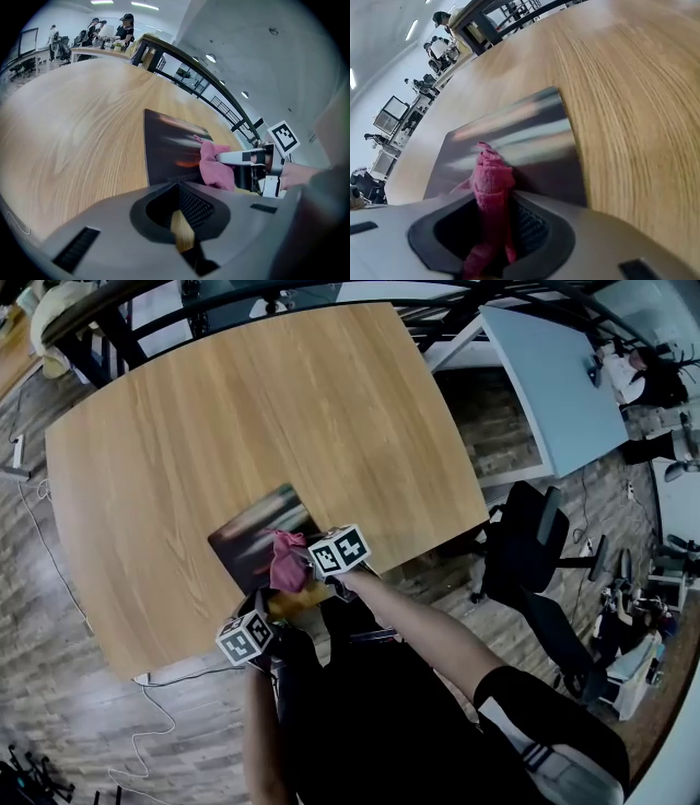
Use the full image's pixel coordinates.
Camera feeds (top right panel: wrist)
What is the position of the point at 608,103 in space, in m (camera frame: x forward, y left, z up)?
(0.113, -0.083, 0.033)

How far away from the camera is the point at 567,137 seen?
117 millimetres

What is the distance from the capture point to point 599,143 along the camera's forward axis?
10.1cm

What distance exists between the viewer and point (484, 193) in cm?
8.0

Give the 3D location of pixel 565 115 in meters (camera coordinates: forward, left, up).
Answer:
(0.130, -0.043, 0.024)

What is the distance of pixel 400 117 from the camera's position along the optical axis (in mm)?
1673

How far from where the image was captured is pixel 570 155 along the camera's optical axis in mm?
108

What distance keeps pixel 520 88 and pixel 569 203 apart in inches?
6.85

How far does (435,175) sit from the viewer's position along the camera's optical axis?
181 mm

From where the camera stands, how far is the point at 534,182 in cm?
10.9

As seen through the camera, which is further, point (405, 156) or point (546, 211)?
point (405, 156)

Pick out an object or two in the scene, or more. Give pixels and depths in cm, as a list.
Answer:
- cloth [492,185]: 8.3 cm

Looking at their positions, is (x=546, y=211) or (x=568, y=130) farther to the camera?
(x=568, y=130)

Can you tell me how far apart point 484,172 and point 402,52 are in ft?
20.756

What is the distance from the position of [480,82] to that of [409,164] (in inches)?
13.23

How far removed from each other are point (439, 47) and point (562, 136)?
1.732 meters

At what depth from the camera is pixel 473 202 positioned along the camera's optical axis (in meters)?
0.080

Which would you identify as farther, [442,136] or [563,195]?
[442,136]
